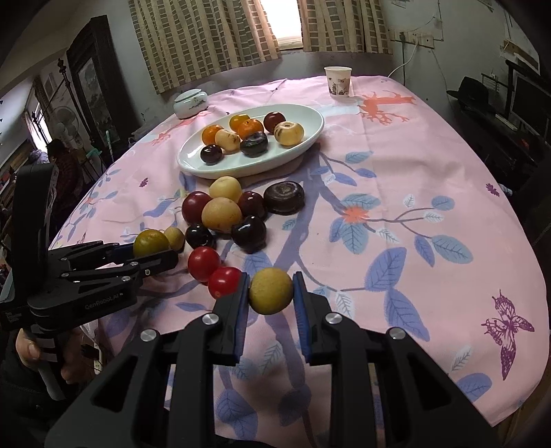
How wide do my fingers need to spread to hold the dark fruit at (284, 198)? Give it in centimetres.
4.3
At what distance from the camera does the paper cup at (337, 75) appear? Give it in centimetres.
41.7
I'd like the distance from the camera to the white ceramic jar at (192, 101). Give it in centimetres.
61.6
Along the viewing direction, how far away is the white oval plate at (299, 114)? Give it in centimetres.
36.5
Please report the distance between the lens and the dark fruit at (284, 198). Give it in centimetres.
21.9
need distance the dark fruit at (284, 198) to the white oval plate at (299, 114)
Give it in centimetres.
23.9
